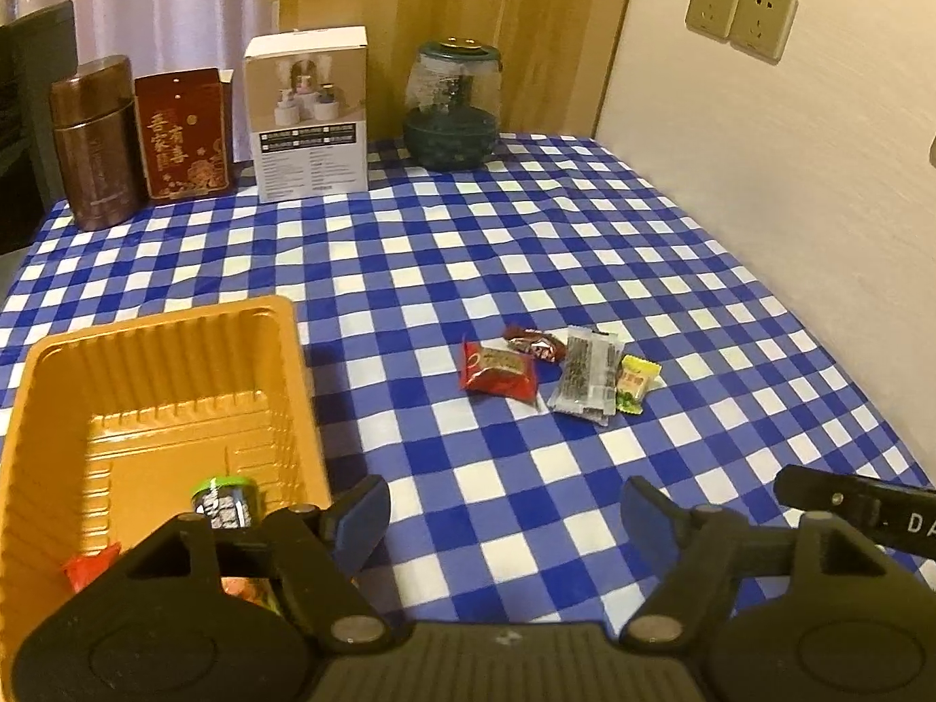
Held up at the same distance, which would hide a larger area of the wall behind it, the small red packet at (492, 370) or the white box at (303, 79)?
The white box.
Sorting detections by x ascending, would the orange tray at (126, 413) come after or before an object sitting exactly at the image centre?
Before.
Measured horizontally, which side edge of the photo is a shorter distance from the orange tray at (126, 413): left or right?
Left.
Comparing the small red packet at (492, 370) with the white box at (303, 79), is it an error to call the small red packet at (492, 370) the larger one?
Yes.
